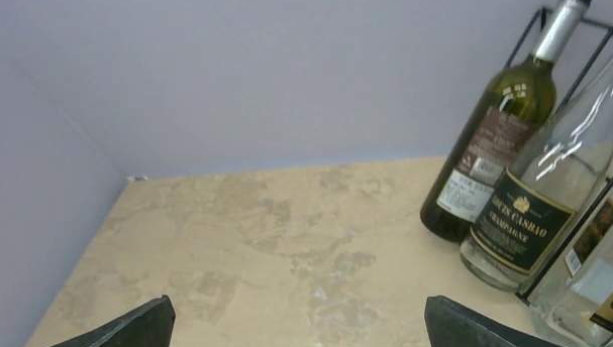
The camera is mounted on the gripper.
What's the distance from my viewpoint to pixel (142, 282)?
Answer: 73.4 cm.
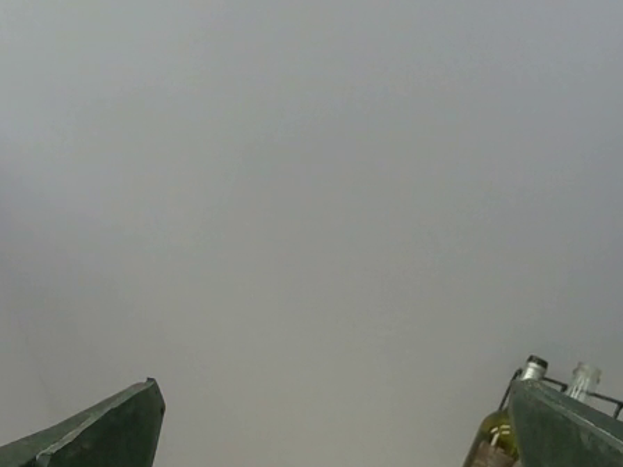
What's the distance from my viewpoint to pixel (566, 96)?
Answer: 74.0 cm.
